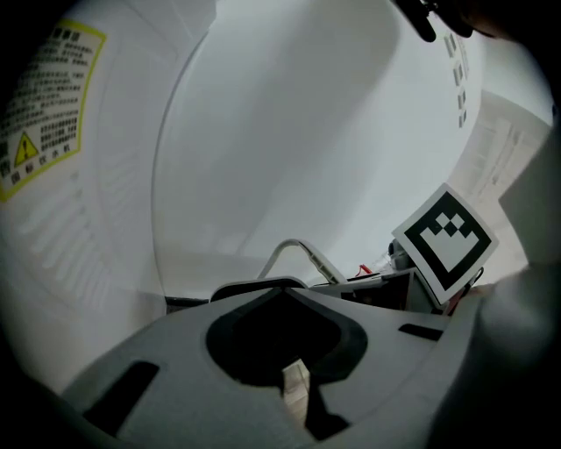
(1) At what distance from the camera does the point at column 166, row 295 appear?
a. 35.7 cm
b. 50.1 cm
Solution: a
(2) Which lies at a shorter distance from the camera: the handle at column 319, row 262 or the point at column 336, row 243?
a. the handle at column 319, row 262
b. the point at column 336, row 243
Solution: a
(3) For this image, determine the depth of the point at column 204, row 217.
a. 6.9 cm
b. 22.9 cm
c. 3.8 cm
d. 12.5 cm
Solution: b
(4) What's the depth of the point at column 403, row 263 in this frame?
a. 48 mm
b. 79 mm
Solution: b
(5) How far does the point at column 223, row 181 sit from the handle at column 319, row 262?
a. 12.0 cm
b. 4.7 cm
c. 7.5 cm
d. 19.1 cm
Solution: d
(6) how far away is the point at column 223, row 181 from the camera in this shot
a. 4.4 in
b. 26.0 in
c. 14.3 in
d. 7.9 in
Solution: d
